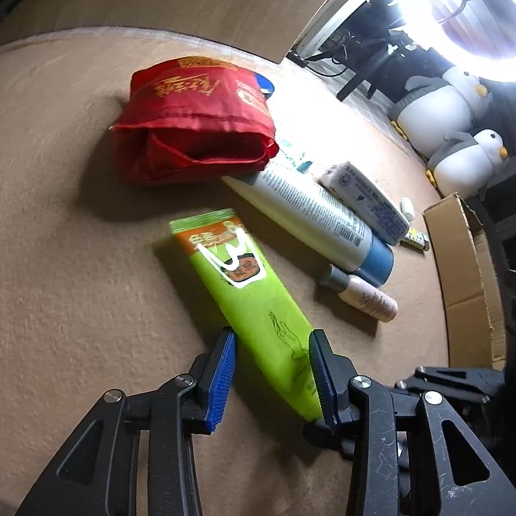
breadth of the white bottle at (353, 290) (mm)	19
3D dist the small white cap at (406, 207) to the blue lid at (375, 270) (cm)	16
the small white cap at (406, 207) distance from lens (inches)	11
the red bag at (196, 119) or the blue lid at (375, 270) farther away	blue lid
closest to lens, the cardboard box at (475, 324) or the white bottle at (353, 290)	white bottle
